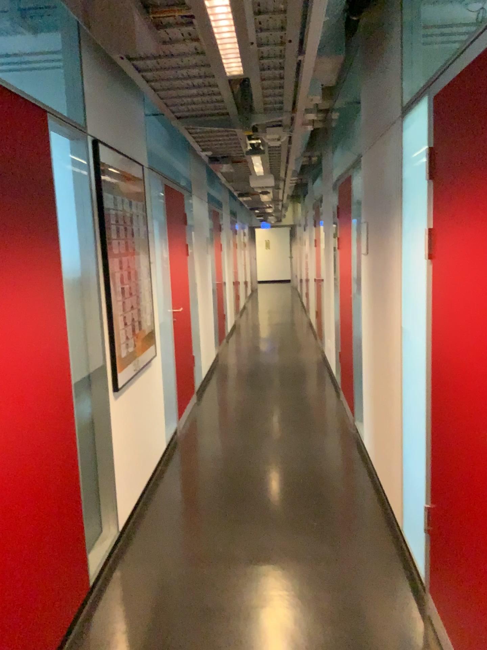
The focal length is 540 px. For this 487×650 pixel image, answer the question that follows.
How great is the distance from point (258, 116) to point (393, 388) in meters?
1.68

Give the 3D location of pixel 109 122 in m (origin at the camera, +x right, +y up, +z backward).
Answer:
(-0.72, 1.06, -2.93)

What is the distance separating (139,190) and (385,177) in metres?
1.55

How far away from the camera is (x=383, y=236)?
10.2 ft

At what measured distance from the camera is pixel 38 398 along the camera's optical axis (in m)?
2.00

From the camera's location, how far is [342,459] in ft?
13.0

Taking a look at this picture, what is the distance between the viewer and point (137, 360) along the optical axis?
336cm

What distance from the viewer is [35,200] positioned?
196 centimetres

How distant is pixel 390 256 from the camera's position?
2.96 m

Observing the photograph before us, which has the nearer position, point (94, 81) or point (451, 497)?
point (451, 497)

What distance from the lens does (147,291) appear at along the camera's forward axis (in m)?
3.71

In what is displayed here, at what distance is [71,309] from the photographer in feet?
7.84

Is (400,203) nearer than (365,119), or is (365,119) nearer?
(400,203)

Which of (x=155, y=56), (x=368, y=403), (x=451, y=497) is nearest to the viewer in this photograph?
(x=451, y=497)

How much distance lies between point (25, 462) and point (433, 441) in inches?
57.4

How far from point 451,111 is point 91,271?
170cm

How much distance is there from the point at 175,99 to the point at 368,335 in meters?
1.92

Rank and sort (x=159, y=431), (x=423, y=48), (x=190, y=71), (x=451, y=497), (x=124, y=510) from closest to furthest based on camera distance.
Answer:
(x=451, y=497)
(x=190, y=71)
(x=423, y=48)
(x=124, y=510)
(x=159, y=431)

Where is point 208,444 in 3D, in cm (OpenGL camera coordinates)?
(-28, -102, -436)

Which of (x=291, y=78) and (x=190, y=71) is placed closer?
(x=190, y=71)

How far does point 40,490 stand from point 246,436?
103 inches

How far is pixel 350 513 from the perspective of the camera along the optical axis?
3199 millimetres

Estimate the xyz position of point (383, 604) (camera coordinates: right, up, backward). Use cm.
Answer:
(62, -126, -238)
